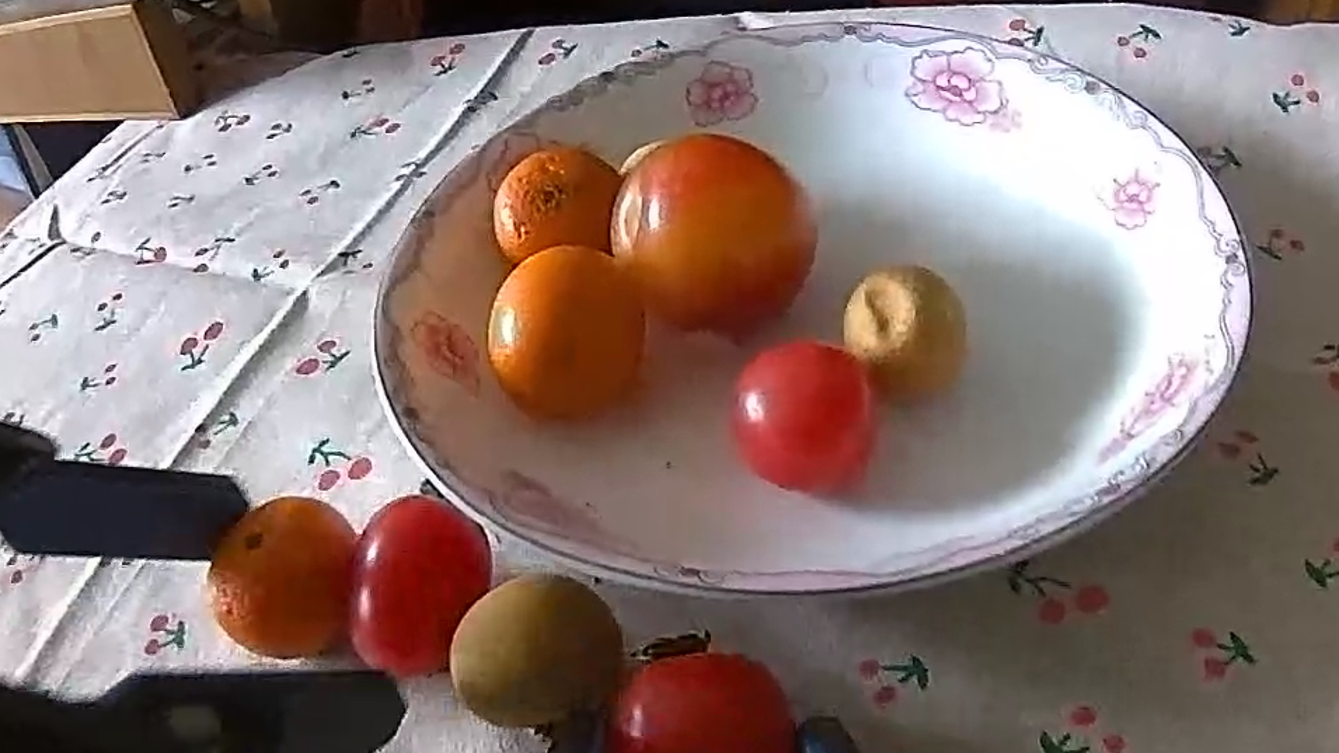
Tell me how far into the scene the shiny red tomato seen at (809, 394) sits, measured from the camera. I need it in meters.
0.184 m

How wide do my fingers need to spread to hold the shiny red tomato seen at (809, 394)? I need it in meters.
0.026 m

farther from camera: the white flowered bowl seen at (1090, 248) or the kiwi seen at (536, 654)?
the white flowered bowl

